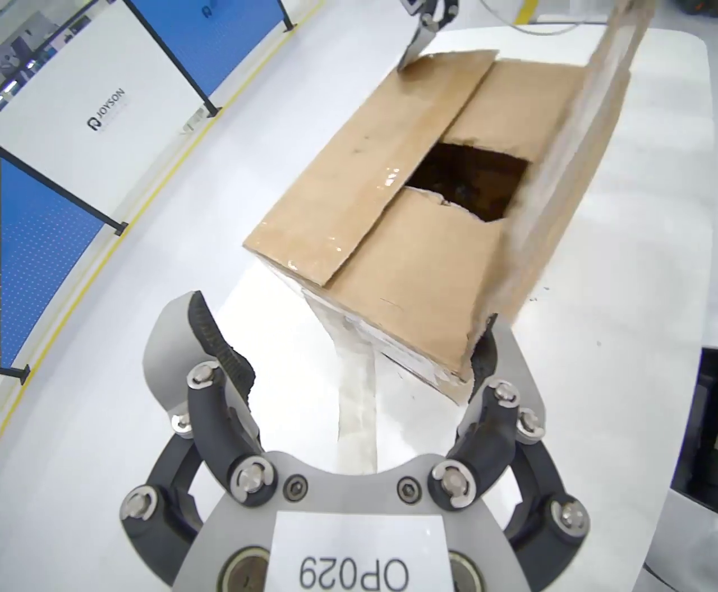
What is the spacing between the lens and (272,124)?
2007mm

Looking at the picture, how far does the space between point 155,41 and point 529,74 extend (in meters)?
3.100

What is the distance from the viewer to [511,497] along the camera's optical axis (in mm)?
239

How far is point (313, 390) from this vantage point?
350 mm

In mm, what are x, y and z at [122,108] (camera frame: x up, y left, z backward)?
(1553, 1809, -1982)

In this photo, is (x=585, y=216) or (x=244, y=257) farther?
(x=244, y=257)

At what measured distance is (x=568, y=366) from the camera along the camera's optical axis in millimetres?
262

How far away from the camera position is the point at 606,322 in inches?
10.42

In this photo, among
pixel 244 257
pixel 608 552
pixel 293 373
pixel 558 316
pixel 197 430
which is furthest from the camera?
pixel 244 257

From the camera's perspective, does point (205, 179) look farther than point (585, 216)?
Yes

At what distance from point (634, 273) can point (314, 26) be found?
11.920 ft

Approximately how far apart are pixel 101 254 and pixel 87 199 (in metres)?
0.460

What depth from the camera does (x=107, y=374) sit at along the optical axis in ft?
5.126

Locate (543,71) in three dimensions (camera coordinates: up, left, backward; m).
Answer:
(0.224, -0.189, -0.238)

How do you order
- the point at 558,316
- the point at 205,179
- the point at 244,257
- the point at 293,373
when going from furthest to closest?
1. the point at 205,179
2. the point at 244,257
3. the point at 293,373
4. the point at 558,316

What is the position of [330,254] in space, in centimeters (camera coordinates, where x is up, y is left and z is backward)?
(3.9, 1.5, -22.2)

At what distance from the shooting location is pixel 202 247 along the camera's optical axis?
66.97 inches

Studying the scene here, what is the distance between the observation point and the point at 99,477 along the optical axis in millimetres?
1269

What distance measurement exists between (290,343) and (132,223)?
8.724 feet

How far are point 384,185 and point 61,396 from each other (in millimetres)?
2534

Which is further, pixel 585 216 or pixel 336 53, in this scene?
pixel 336 53

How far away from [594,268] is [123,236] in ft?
9.749

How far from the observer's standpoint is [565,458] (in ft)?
0.769
